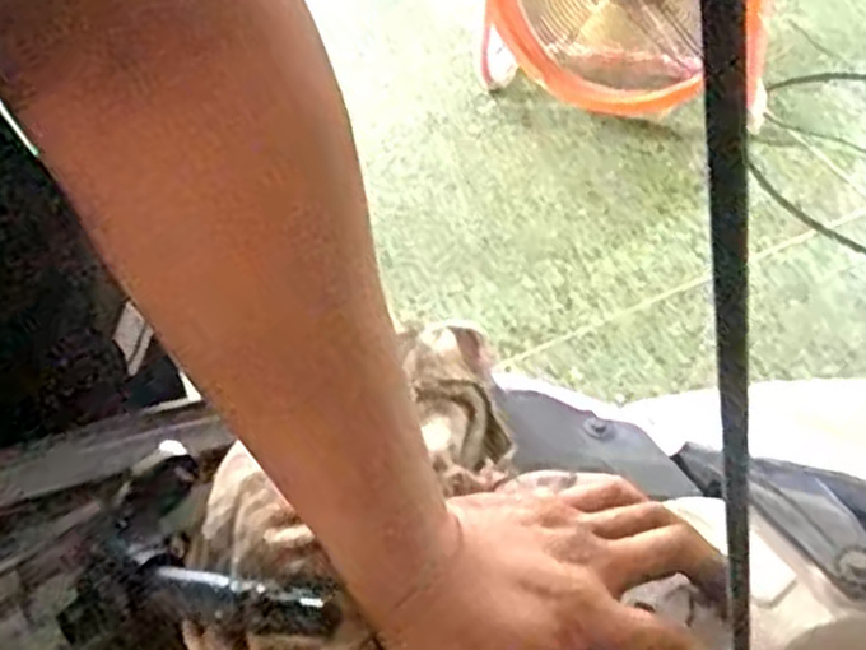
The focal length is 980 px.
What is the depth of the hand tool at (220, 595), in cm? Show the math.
Edges: (133, 574), (339, 624)
Physical span across the view ≈ 9.6 cm
Span in pixels = sqrt((339 - 133)^2 + (624 - 574)^2) = 212 px
Depth = focal length * physical span / span in pixels = 980 * 9.6 / 212 = 44.4 cm
